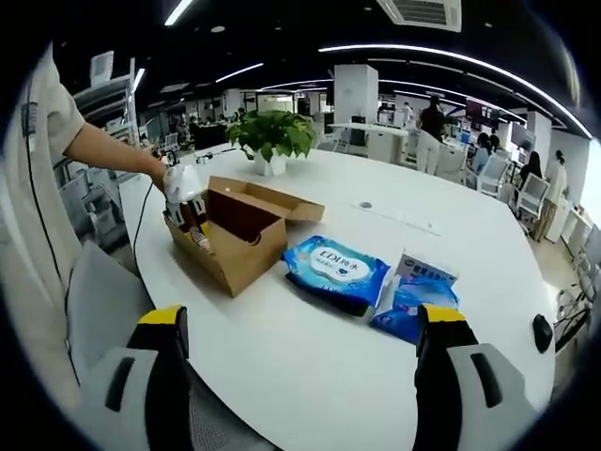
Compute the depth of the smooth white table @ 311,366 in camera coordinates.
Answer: 8.6 in
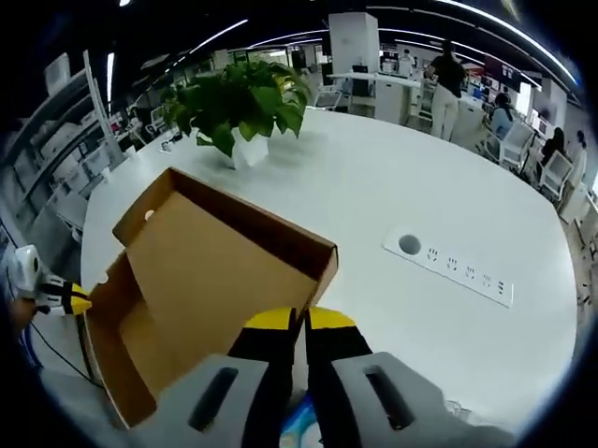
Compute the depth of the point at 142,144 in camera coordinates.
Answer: 139.1 in
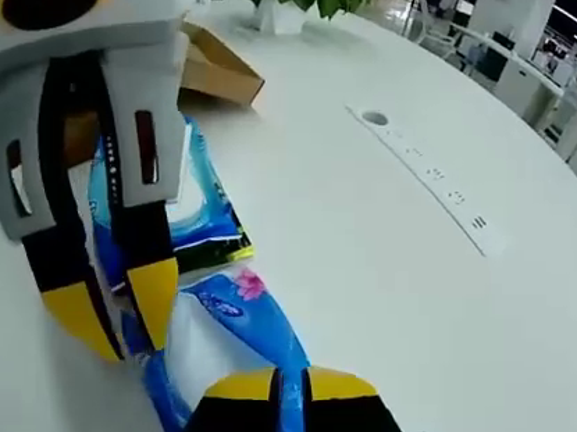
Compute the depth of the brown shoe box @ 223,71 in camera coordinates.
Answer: 11.9 in
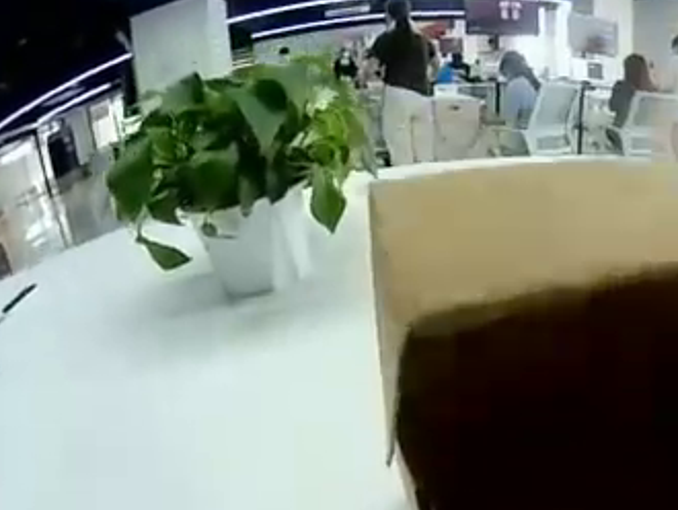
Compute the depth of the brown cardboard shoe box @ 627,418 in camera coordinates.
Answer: 10.1 in
